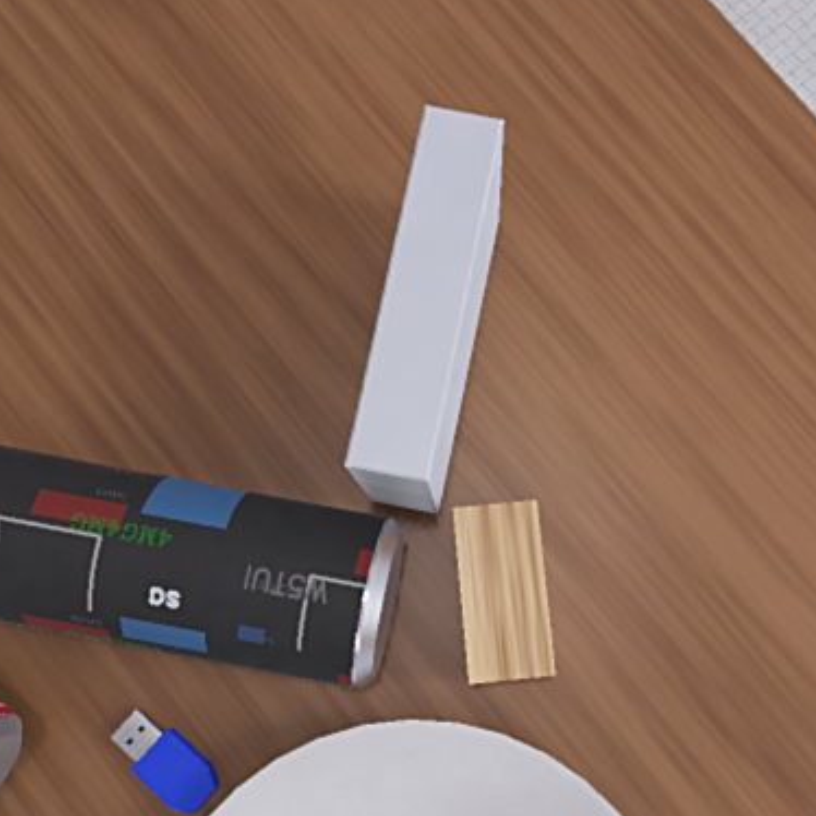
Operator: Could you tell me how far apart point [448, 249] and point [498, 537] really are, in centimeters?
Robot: 9.2 centimeters
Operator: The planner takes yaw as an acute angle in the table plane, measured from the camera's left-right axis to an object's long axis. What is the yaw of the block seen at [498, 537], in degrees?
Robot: 85 deg
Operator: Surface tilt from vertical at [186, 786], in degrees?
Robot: 86 deg
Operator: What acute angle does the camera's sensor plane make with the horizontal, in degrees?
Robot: 13 deg
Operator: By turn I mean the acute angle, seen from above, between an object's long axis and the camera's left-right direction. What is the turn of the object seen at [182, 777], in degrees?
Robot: 42 deg
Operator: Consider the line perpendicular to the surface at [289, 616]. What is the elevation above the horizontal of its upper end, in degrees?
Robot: 71 deg
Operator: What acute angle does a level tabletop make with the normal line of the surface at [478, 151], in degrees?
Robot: 90 deg
